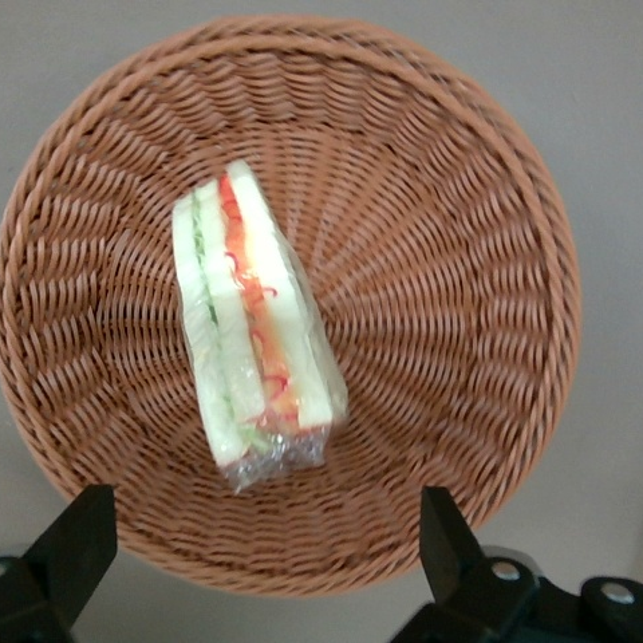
Query: Judging by the image, which way, down or up, should the plastic-wrapped triangular white-bread sandwich seen at 272,395 go to reach the round reddish-brown wicker basket seen at 415,201?
A. down B. up
Result: B
Query: To get to the plastic-wrapped triangular white-bread sandwich seen at 272,395, must the round reddish-brown wicker basket seen at 415,201 move right or left in the picture?
A. right B. left
Result: B
Query: Given a 4 cm finger opening, is the plastic-wrapped triangular white-bread sandwich seen at 272,395 too wide?
A. Yes B. No
Result: A
Query: From the camera's point of view, does the plastic-wrapped triangular white-bread sandwich seen at 272,395 need to move closer or farther to get to the round reddish-brown wicker basket seen at 415,201?
A. closer B. farther
Result: B
